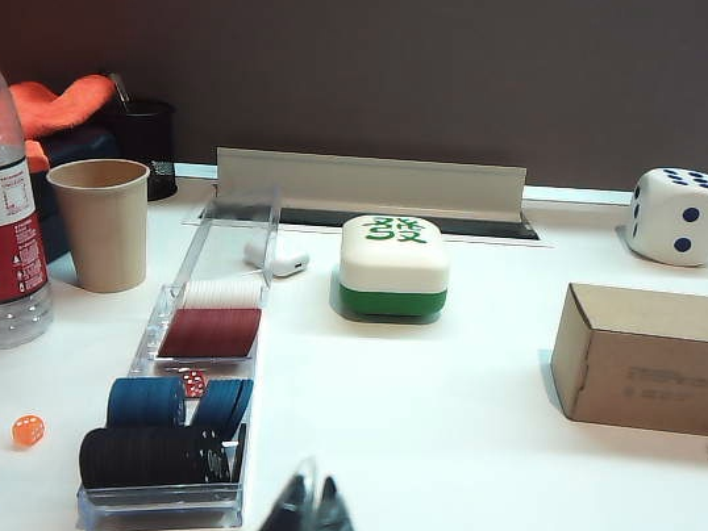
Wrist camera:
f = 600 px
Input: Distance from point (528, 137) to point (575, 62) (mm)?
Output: 98 mm
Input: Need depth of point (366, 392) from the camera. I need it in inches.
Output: 15.5 in
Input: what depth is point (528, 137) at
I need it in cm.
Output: 72.7 cm
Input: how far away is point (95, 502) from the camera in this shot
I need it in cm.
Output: 27.8 cm
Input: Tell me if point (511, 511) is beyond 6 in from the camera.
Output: yes
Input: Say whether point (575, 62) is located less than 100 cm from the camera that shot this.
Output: yes
